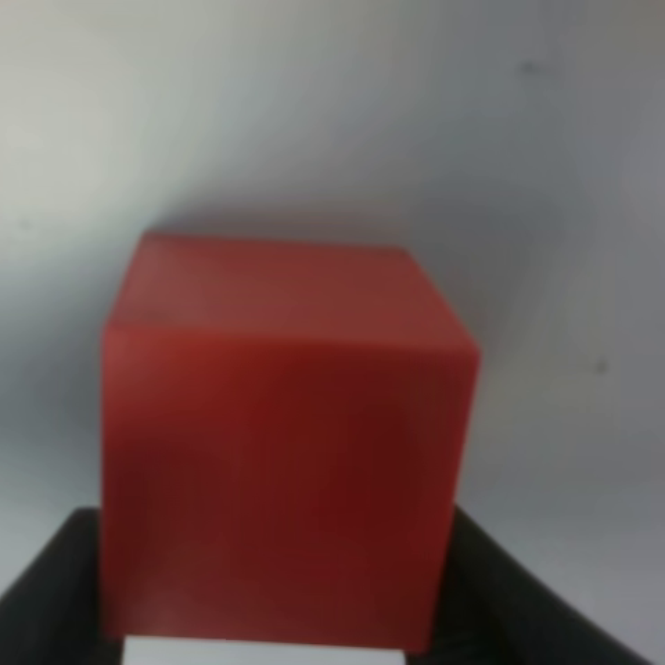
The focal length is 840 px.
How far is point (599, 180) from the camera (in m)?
0.119
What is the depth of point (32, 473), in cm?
13.5
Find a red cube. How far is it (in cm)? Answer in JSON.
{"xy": [286, 428], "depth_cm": 9.3}
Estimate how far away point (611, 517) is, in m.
0.137
